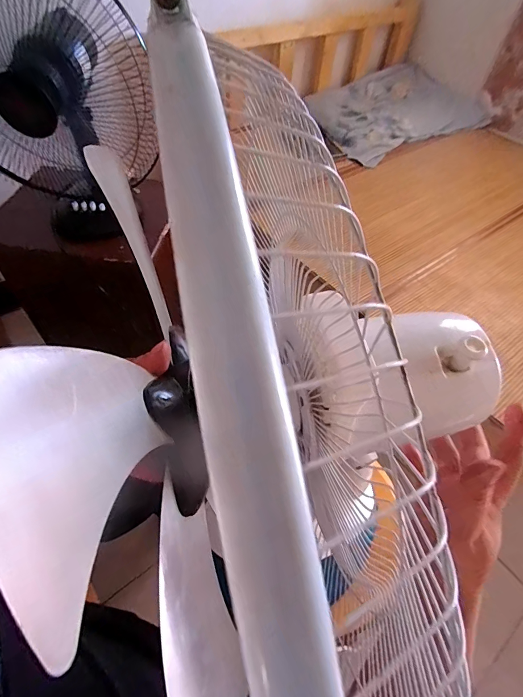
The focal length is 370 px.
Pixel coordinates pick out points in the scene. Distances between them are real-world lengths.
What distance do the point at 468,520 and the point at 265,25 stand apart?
162.7 centimetres

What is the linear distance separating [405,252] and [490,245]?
26.5 cm

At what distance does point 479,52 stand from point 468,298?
132.0cm

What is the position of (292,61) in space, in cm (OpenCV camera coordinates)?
(11.4, -105.9, 138.1)

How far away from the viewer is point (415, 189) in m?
1.241

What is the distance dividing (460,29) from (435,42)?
0.346ft

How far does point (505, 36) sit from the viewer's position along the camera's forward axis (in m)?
1.476

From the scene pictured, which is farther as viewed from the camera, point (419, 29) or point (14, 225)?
point (419, 29)

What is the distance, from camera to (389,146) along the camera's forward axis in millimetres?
1426

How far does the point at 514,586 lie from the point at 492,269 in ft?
2.623

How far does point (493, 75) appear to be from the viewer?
153.8 cm

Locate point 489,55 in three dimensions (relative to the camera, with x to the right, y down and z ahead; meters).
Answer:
(0.934, -1.199, 1.532)

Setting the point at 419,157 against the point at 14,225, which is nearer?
the point at 14,225

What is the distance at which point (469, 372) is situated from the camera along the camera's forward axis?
0.247 m

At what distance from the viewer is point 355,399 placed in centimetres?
21.3

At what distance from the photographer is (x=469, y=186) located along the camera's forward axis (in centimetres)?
126.9

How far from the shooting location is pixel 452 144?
148.0cm

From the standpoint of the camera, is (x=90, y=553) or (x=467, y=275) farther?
(x=467, y=275)

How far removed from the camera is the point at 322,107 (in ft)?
4.761

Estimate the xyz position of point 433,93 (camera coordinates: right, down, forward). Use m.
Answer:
(0.756, -1.121, 1.647)

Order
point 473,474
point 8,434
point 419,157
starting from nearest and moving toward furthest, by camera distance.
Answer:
point 8,434 → point 473,474 → point 419,157

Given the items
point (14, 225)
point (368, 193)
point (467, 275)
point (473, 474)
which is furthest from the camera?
point (368, 193)

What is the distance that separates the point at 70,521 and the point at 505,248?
4.130ft
